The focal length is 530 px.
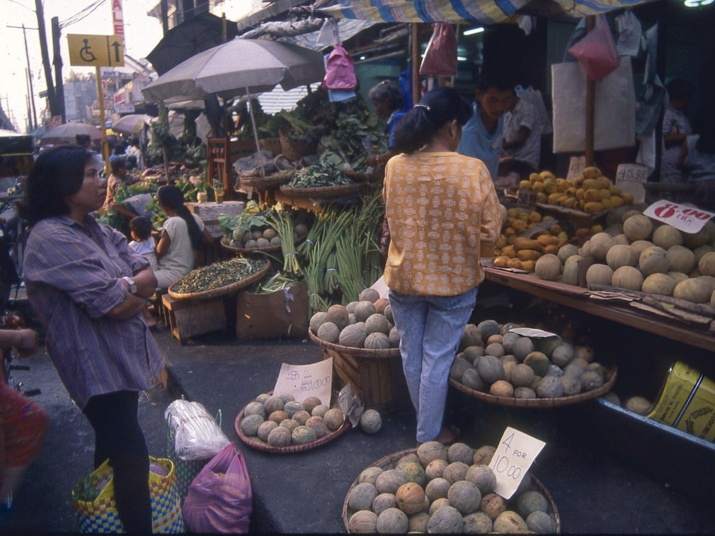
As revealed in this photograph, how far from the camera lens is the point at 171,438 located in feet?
10.00

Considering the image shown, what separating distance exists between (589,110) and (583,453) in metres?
2.65

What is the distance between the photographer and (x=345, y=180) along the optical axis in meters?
5.74

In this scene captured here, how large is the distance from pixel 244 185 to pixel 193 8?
9.20m

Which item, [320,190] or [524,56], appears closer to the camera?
[320,190]

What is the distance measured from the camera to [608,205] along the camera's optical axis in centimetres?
356

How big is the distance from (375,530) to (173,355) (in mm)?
3374

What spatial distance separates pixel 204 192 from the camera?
8.31 meters

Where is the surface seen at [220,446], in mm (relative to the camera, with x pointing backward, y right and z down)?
(-2931, -753, 982)

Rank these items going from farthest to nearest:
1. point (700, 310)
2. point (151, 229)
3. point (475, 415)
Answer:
point (151, 229)
point (475, 415)
point (700, 310)

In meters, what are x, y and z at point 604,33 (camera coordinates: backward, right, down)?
(-3.99, 1.86, -1.77)

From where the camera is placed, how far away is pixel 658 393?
285 cm

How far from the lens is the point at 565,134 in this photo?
4.51m

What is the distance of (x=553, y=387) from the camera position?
9.19ft

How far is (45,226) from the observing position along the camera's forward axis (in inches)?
81.1

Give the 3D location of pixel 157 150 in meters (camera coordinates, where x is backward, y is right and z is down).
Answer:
(-12.82, -4.82, -2.83)

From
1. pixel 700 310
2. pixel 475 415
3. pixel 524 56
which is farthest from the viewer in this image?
pixel 524 56

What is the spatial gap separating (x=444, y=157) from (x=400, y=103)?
244 cm

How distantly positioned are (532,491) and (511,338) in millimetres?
986

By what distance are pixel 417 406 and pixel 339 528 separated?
32.4 inches

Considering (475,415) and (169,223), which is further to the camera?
(169,223)

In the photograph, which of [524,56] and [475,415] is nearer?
[475,415]

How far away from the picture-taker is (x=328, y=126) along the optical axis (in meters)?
7.31
